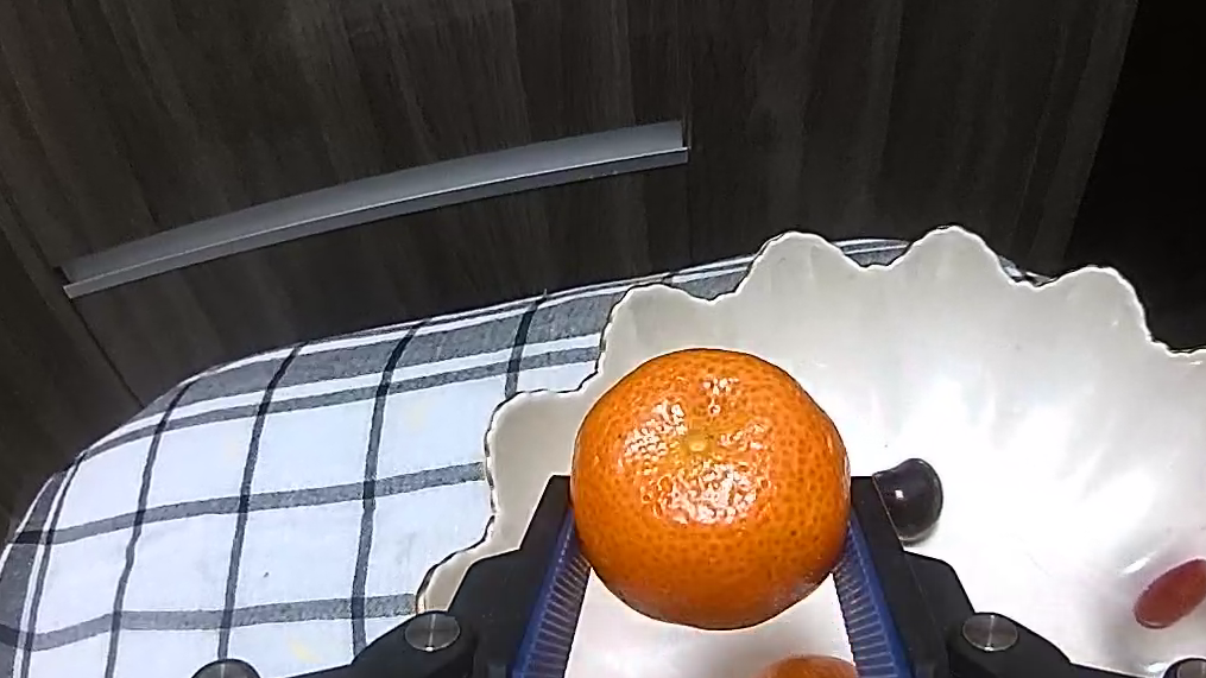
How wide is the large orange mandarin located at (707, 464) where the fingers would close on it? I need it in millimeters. 41 mm
